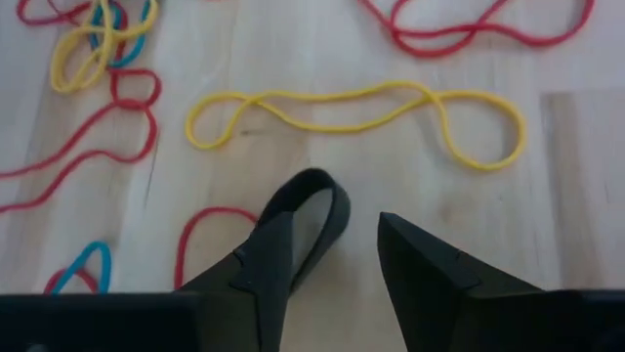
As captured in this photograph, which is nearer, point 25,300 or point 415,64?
point 25,300

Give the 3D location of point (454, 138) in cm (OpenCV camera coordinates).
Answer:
(5.5, -1.4, 12.2)

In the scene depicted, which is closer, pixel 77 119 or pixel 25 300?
pixel 25 300

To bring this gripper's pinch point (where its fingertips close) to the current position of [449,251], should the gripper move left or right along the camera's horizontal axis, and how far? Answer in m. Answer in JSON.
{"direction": "right", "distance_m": 0.023}

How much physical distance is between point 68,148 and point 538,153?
21.9cm

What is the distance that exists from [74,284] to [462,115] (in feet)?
0.611

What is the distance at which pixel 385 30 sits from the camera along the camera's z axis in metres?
0.140

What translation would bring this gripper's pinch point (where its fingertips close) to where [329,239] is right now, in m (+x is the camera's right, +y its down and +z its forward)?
(-0.004, 0.006, 0.010)

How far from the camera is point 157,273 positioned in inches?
5.45

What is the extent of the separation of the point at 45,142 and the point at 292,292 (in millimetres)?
162

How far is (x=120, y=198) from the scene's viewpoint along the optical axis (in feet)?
0.501

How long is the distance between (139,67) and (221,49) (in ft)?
0.159

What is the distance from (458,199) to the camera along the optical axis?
0.117m

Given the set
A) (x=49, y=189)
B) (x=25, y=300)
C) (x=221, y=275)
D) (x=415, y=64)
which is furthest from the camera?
(x=49, y=189)

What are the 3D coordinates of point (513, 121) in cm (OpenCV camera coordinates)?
(7.6, -2.0, 11.8)

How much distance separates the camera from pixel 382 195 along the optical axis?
0.405 feet

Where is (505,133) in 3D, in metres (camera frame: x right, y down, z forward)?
(0.073, -0.015, 0.118)

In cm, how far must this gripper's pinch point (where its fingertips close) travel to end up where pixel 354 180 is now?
2.5

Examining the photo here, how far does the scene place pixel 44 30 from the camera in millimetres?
197

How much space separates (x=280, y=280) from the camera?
8.1 centimetres

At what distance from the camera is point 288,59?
0.488ft

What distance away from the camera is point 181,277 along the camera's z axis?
0.443ft

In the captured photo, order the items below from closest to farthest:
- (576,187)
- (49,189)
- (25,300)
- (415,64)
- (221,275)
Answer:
(25,300), (221,275), (576,187), (415,64), (49,189)

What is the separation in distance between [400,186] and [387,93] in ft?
0.131

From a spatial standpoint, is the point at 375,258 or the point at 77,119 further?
the point at 77,119

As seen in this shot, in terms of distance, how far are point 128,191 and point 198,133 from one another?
4.4 centimetres

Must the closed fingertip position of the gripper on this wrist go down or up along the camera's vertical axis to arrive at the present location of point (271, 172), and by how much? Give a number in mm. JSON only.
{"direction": "up", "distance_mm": 19}
